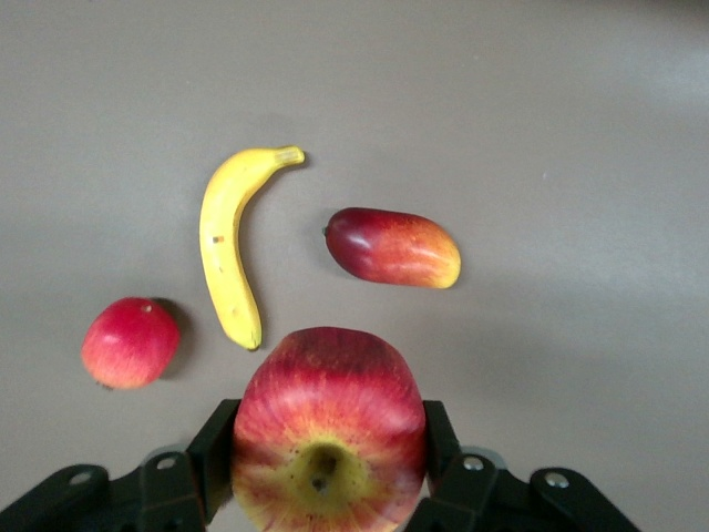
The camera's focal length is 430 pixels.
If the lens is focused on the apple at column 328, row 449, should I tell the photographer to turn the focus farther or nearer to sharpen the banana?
farther
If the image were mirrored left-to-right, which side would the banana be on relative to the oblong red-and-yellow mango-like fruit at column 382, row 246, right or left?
right
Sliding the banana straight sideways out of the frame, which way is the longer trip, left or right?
right
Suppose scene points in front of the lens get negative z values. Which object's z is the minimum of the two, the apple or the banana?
the banana
